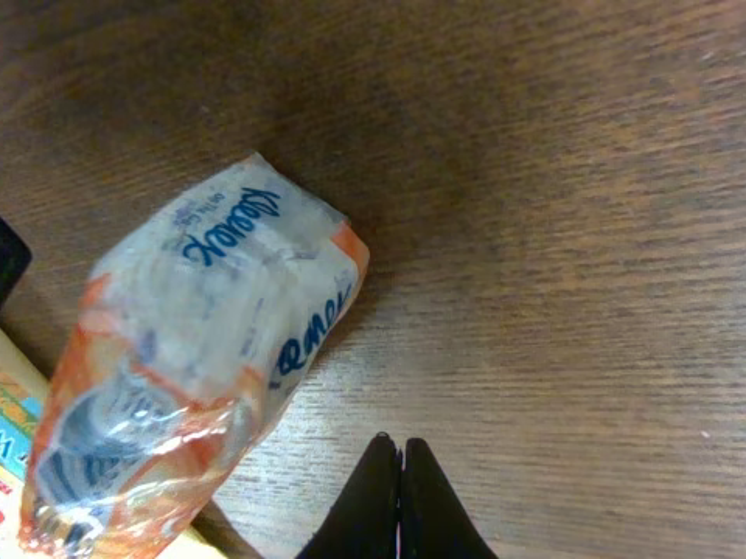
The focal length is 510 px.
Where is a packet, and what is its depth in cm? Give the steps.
Location: (223, 289)
Opposite edges: (79, 311), (267, 430)
Size in the image = sqrt((267 - 79)^2 + (430 - 311)^2) = 222 px
Actual size ≈ 3.3 cm
Distance from the camera = focal length * actual size / size in the image = 510 * 3.3 / 222 = 7.6 cm
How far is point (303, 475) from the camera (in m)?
0.139
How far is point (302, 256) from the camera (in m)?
0.082
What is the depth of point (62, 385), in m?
0.075
